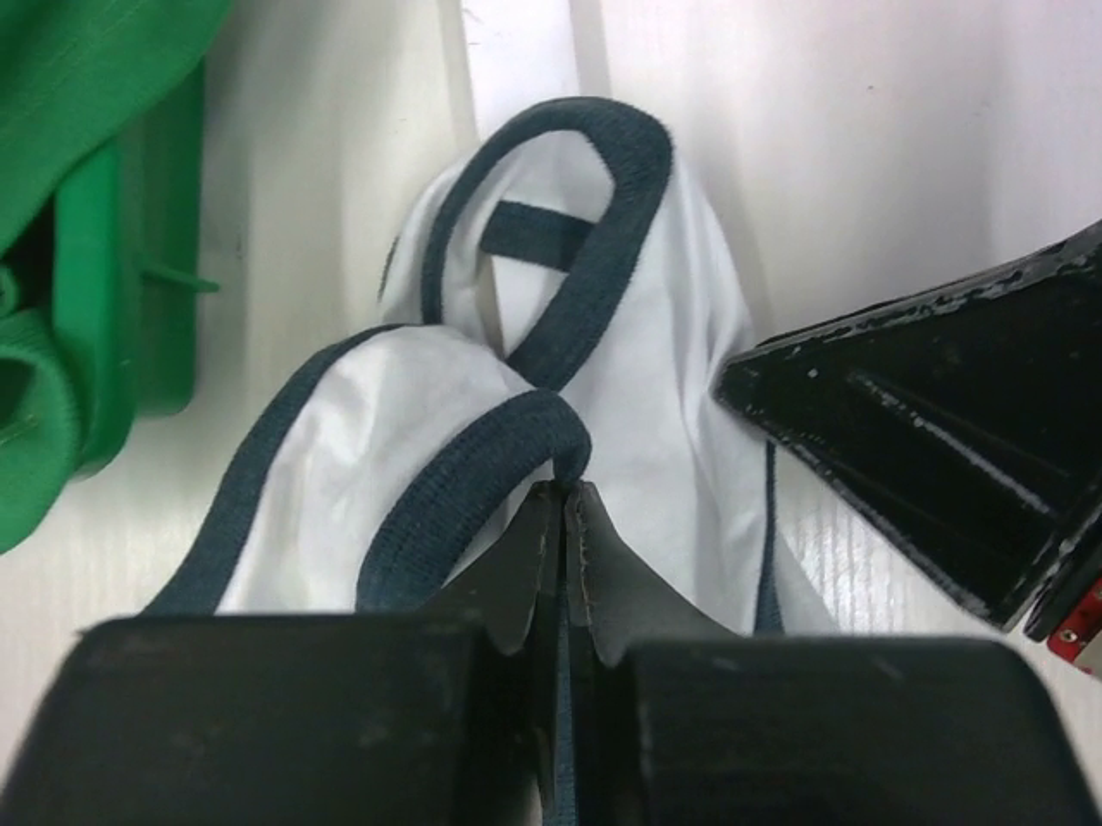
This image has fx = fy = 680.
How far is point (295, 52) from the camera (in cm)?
19.3
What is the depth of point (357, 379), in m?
0.143
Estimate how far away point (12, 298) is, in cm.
14.1
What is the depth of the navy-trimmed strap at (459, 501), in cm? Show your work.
True size ≈ 5.7 cm
Opposite edges: (356, 584), (573, 412)
Size in pixels = √((573 - 356)² + (584 - 412)²) = 277 px
Distance from the camera = focal length × true size / size in pixels = 680 × 5.7 / 277 = 14.0 cm
